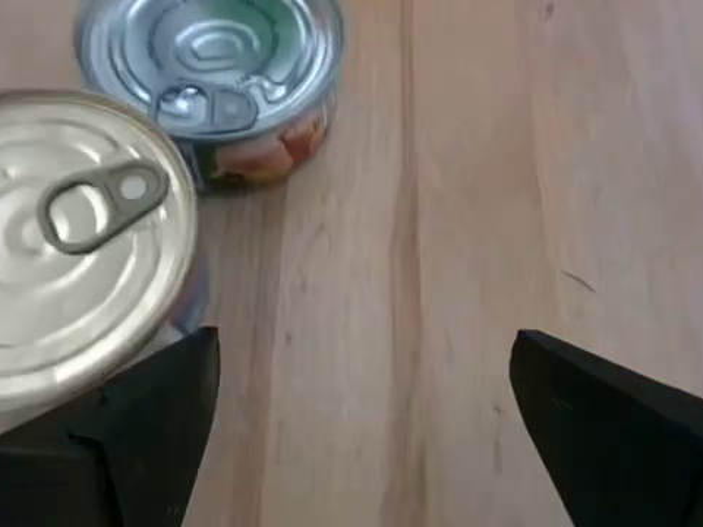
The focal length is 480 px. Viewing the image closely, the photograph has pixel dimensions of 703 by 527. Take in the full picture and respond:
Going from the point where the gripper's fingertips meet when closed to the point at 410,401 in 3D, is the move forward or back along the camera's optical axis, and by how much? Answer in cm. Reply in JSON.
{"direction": "forward", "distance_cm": 3.7}

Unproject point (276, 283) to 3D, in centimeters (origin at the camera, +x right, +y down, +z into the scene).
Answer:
(-2.5, 0.7, 15.5)

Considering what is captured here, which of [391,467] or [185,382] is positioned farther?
[391,467]

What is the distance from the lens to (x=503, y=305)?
162 mm

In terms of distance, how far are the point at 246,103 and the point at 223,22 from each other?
0.030 m

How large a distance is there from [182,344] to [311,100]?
0.087 meters

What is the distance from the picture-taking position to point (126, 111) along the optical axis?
119 millimetres

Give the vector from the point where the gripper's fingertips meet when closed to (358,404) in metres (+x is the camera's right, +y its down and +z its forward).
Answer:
(-0.001, 0.024, 0.035)

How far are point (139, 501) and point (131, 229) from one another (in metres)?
0.066

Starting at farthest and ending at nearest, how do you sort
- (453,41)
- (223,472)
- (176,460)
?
1. (453,41)
2. (223,472)
3. (176,460)

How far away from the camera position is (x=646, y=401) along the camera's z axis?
7.2 cm

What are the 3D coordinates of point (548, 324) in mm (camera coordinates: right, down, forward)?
(65, 20, 162)

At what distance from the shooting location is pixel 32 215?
10.6 centimetres

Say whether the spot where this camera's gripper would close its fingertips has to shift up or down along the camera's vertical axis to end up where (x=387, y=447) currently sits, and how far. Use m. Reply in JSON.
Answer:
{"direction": "down", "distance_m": 0.036}

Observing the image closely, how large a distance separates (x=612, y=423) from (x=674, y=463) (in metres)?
0.011

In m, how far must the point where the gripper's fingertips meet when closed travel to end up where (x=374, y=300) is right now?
0.048

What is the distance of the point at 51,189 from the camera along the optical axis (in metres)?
0.109

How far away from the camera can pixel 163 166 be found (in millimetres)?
117

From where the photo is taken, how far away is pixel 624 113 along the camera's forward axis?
7.84 inches

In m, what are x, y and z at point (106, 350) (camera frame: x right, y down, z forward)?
(-0.055, 0.020, 0.102)

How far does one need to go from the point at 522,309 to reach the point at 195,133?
118 mm

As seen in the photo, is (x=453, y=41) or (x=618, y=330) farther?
(x=453, y=41)

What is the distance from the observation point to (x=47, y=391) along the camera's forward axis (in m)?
0.095

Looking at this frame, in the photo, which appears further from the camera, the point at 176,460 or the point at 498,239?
the point at 498,239

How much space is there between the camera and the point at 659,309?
0.553 feet

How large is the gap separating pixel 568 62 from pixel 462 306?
0.123m

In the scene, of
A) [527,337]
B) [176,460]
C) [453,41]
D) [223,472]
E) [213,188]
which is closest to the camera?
[176,460]
